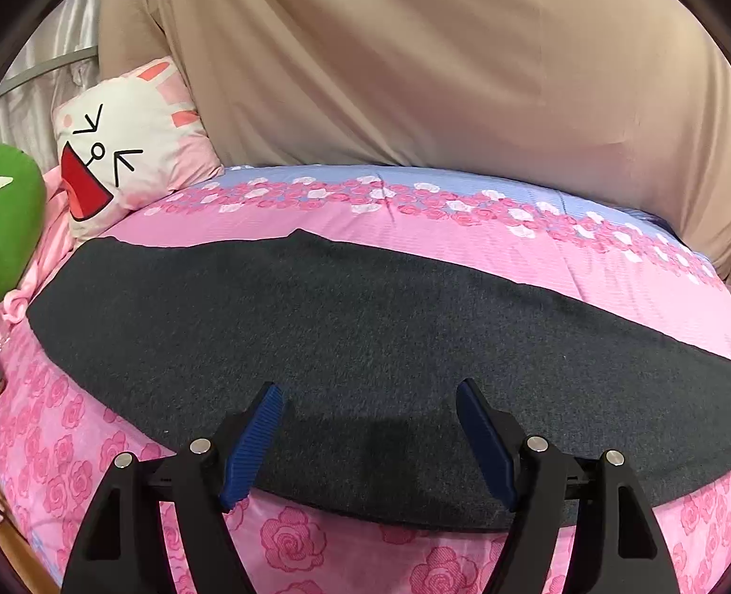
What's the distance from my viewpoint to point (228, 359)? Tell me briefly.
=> About 16.6 centimeters from the camera.
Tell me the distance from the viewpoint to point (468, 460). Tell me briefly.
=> Point (468, 460) sits about 12.0 centimeters away.
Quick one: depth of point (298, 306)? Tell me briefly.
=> The depth is 20.1 centimeters.
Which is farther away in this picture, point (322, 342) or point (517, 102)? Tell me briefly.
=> That would be point (517, 102).
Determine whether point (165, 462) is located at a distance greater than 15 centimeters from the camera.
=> nope
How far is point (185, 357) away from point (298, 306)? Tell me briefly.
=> They're about 8.7 centimeters apart.
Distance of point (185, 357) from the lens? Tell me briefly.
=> Close to 16.5 centimeters.
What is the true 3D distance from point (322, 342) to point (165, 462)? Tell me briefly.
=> They're about 12.2 centimeters apart.
